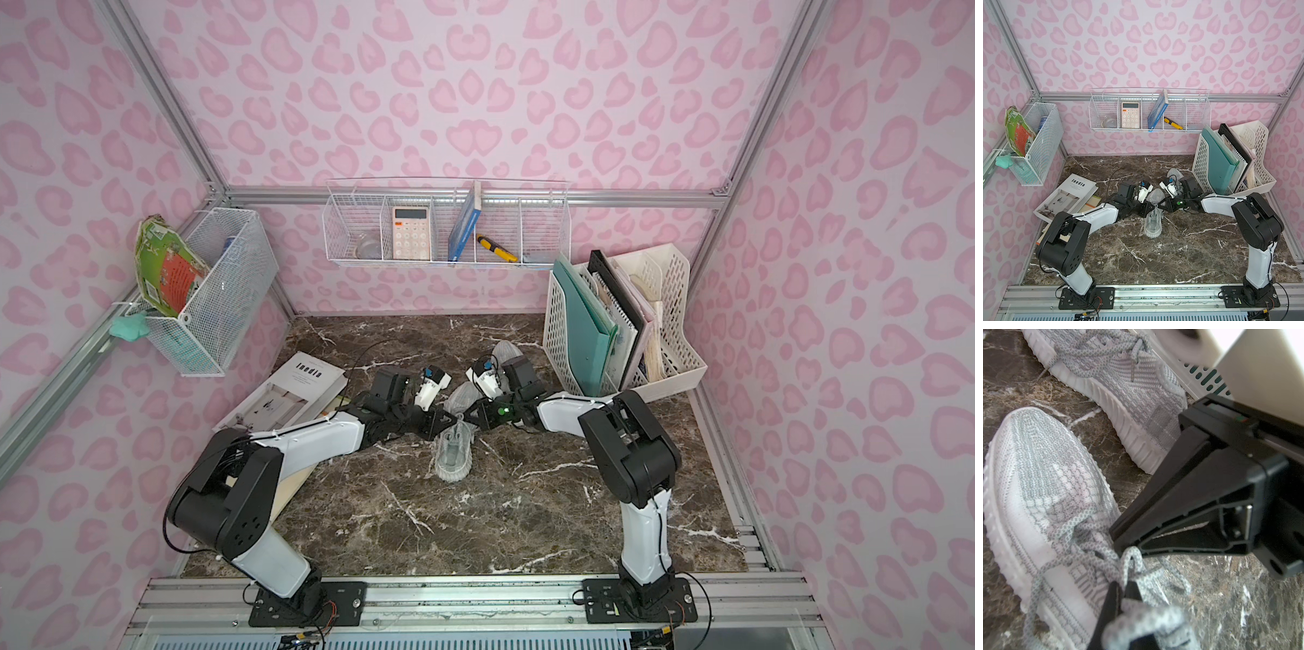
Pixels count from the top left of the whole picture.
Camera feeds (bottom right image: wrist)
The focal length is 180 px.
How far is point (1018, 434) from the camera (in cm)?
14.4
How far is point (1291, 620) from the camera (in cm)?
24.8
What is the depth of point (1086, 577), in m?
0.107
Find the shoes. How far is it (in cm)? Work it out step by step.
Location: (1122, 379)
Edges: (1090, 398), (1148, 344)
Size in pixels = sqrt((1148 - 1090)^2 + (398 - 344)^2) = 79 px
True size ≈ 7.6 cm
Depth = focal length * true size / size in pixels = 180 * 7.6 / 79 = 17.3 cm
